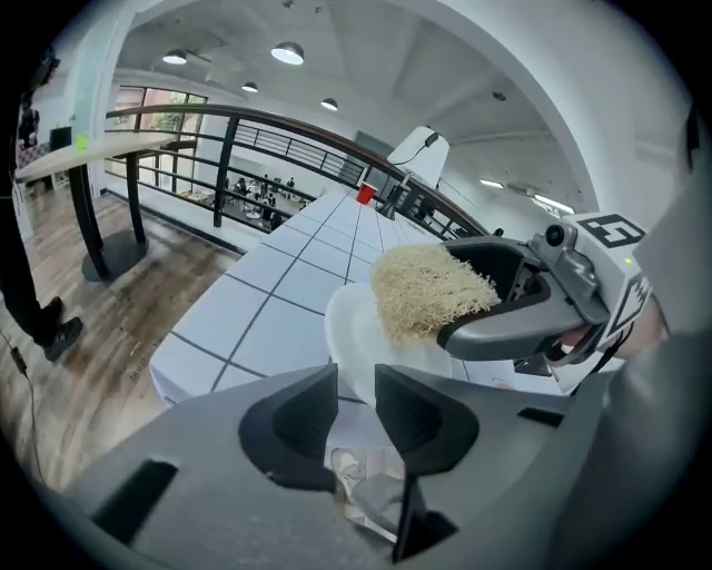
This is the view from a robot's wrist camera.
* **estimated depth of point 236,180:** 5820 mm.
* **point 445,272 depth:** 102 mm.
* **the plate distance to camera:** 150 mm.
